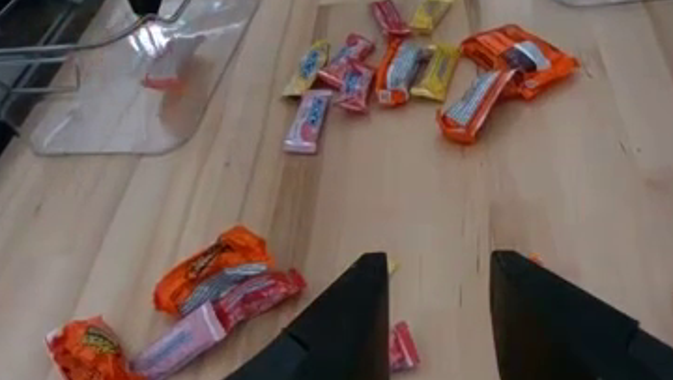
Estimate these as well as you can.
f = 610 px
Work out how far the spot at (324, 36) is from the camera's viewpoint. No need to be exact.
Estimated at 52 centimetres.
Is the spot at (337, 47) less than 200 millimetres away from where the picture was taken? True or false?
False
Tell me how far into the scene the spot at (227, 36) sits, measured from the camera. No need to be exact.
56 centimetres, roughly.
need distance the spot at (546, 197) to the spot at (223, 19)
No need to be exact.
Close to 36 centimetres.
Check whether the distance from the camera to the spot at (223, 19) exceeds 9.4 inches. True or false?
True
